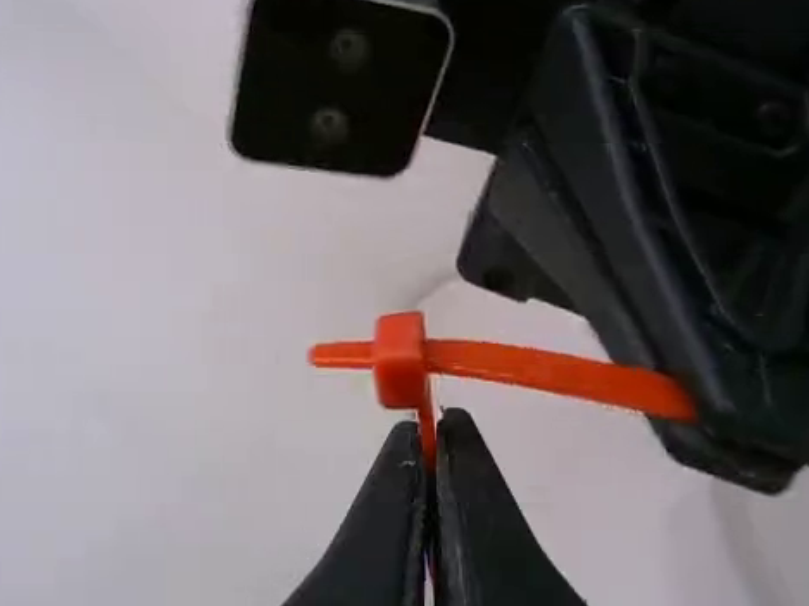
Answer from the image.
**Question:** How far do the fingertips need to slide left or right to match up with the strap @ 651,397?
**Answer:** Probably 2.7 cm right.

